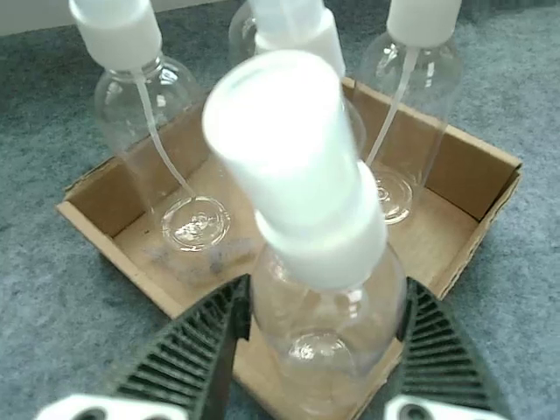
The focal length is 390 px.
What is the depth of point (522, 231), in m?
0.209
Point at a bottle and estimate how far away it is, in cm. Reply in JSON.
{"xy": [411, 65], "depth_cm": 15.0}
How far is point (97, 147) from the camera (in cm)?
25.7
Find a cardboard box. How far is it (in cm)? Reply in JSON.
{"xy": [473, 179], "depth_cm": 20.0}
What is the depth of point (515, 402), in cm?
16.2
